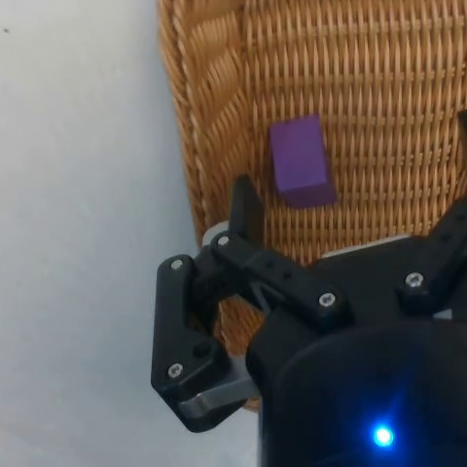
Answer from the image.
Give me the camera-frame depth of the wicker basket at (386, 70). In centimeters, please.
about 32.8 cm
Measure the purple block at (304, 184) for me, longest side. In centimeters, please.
about 5.5 cm
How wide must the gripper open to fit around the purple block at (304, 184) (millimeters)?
about 31 mm
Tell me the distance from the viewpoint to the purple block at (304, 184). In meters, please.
about 0.339 m
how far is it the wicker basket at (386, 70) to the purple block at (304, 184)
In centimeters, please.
about 7.7 cm
